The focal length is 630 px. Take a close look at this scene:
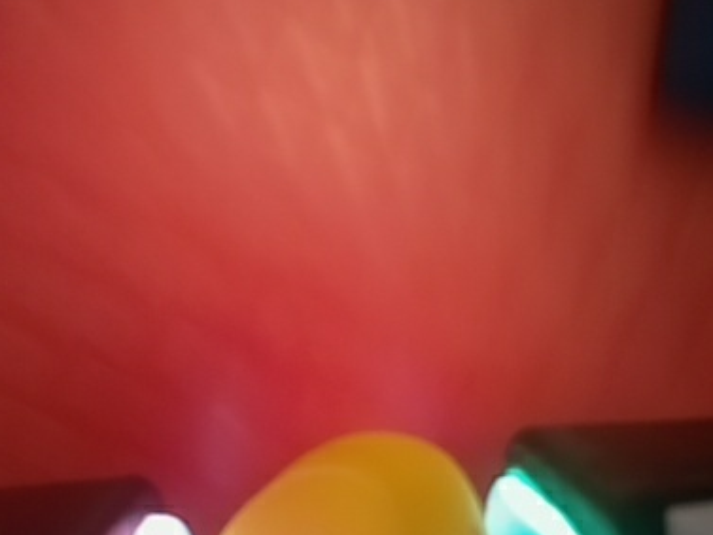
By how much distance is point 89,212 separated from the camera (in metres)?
0.094

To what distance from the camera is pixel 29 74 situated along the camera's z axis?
0.093m

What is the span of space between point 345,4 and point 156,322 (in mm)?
57

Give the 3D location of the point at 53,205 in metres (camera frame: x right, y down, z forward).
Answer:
(-0.046, -0.010, 0.094)

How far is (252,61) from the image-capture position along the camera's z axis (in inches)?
3.79

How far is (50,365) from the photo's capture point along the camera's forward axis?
94 millimetres

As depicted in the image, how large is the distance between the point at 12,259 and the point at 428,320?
0.066 metres

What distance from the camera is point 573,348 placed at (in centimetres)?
10.3

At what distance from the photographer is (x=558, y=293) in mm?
102

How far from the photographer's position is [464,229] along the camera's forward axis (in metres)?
0.100

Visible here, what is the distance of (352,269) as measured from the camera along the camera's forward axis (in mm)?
99

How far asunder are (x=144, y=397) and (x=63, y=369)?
0.044 ft

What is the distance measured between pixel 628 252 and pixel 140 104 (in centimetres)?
8.1

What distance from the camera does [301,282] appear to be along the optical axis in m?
0.098

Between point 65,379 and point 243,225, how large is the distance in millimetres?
37

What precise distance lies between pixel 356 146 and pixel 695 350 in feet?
0.220

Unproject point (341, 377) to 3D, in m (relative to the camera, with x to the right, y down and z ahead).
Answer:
(-0.002, 0.017, 0.099)

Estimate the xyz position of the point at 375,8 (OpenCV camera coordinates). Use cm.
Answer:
(0.3, -4.0, 9.8)
